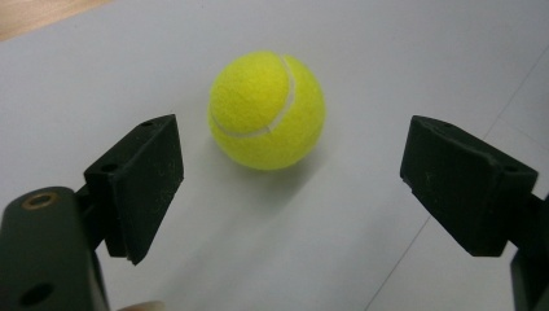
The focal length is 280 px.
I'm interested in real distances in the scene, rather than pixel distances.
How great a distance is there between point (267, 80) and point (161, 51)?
0.13 m

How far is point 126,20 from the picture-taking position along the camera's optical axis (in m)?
0.24

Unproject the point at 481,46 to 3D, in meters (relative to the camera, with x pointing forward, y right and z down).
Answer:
(0.277, 0.206, -0.109)

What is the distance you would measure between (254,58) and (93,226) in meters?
0.10

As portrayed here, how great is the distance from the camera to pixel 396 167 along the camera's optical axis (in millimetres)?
193

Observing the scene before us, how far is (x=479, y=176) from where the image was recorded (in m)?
0.07

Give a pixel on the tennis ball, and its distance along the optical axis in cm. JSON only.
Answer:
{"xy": [267, 110], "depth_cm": 13.1}

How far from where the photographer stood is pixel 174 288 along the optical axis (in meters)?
0.14

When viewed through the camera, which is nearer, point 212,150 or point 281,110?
point 281,110

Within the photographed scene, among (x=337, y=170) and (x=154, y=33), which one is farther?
(x=154, y=33)

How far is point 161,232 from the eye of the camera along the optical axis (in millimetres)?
155

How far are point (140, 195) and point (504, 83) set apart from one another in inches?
12.28

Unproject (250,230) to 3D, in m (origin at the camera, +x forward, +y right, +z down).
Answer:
(0.162, -0.014, 0.043)

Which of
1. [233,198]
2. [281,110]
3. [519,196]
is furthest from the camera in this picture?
[233,198]

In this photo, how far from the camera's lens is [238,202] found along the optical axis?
169 mm

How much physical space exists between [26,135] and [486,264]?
29.4 cm

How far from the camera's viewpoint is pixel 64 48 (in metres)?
0.21

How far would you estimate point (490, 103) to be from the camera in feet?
0.78
